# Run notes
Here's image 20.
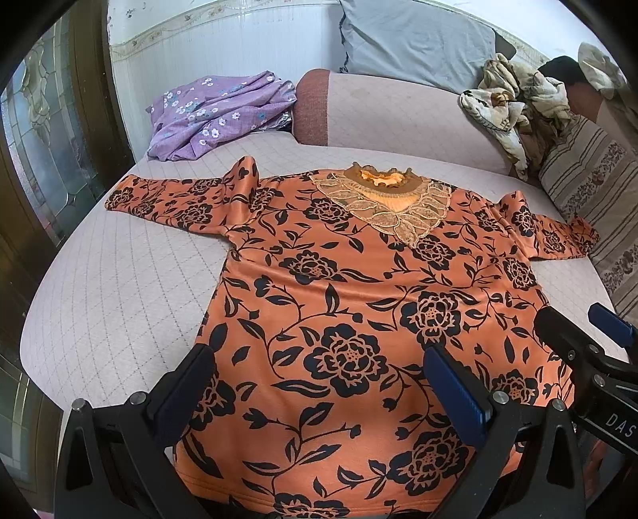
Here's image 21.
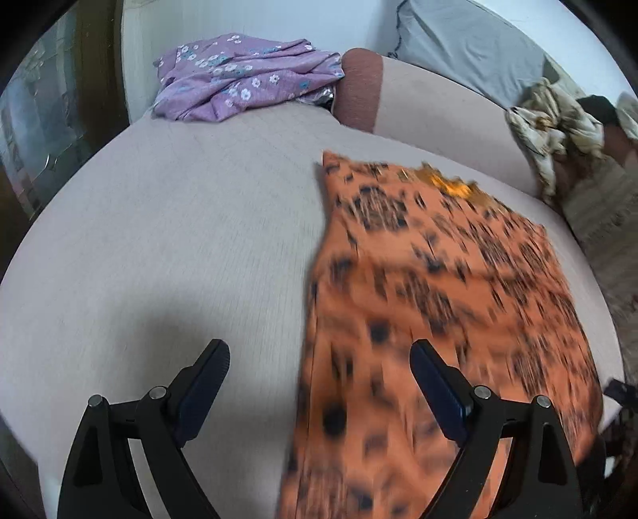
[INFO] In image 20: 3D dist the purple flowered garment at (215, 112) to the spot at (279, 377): 66.6 cm
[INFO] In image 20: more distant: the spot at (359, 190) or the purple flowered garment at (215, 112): The purple flowered garment at (215, 112)
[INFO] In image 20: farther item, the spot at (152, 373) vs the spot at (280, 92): The spot at (280, 92)
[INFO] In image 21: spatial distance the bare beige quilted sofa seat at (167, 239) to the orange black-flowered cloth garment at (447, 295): 28.4 cm
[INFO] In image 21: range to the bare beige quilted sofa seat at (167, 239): 21.2 cm
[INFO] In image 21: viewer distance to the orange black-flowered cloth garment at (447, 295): 22.0 cm
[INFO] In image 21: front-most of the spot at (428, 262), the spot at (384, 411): The spot at (384, 411)
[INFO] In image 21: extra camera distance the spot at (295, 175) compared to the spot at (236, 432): 20.0 cm
